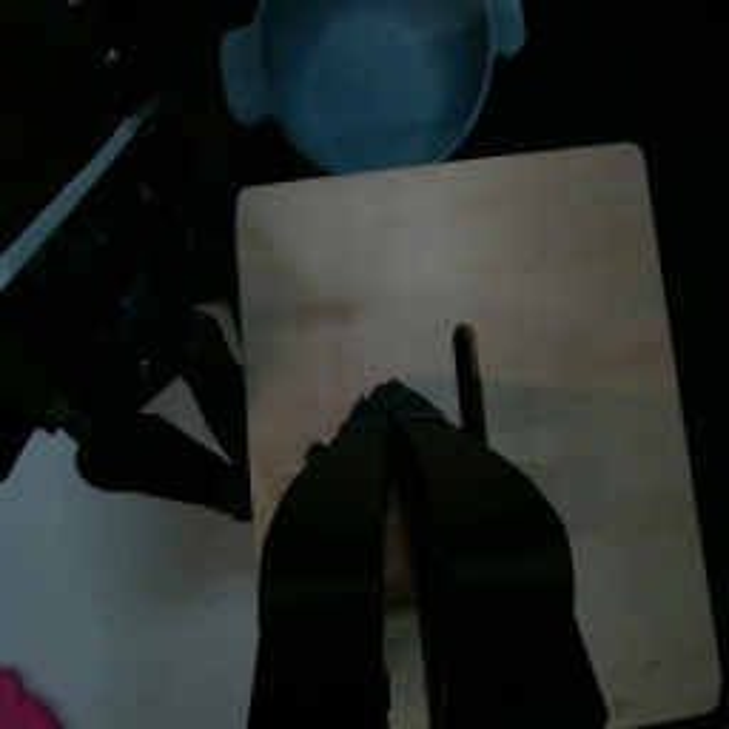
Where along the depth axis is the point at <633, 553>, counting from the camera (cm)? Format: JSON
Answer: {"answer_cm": 12.6}
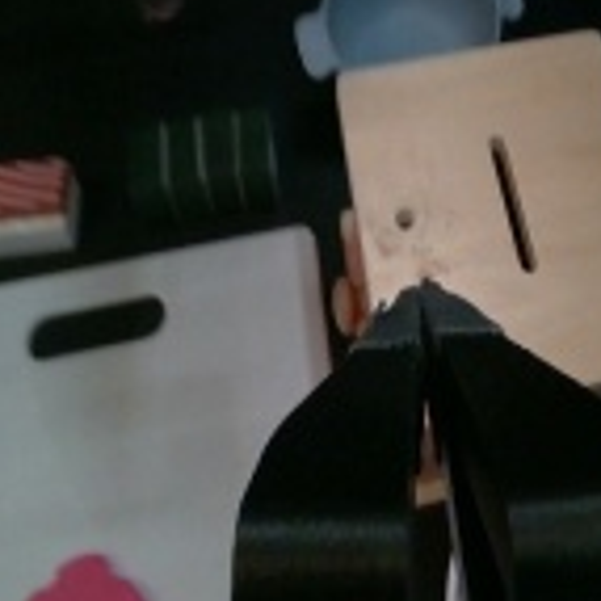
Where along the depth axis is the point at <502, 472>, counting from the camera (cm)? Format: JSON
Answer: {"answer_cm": 7.8}
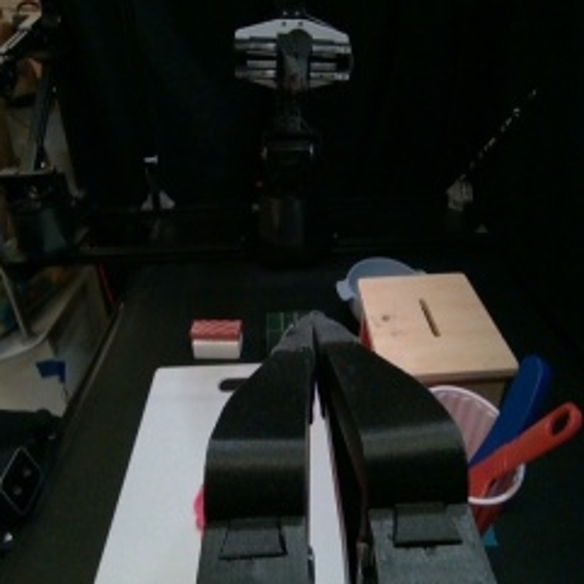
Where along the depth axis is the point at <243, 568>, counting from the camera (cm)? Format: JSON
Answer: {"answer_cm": 6.6}
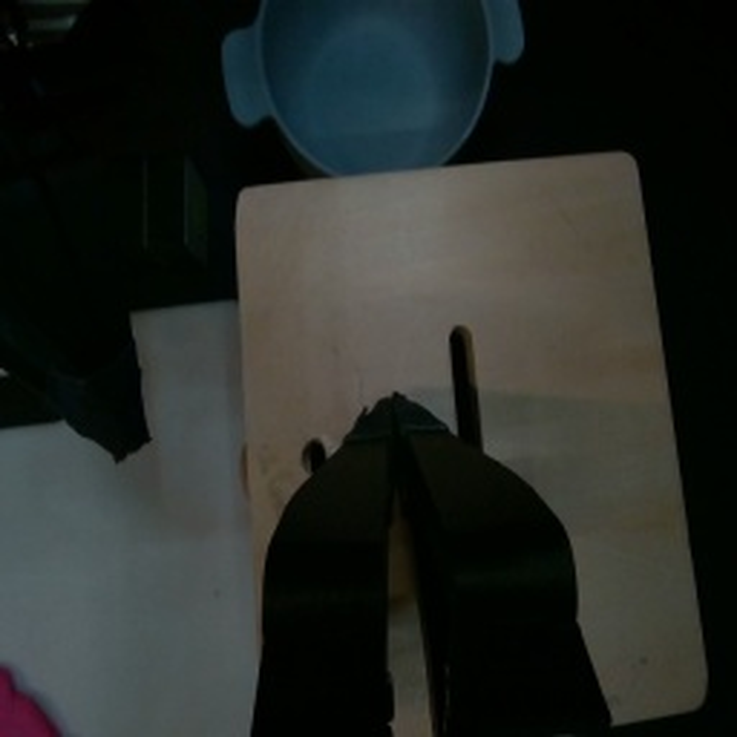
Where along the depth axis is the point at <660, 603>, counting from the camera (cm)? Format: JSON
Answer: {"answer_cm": 13.7}
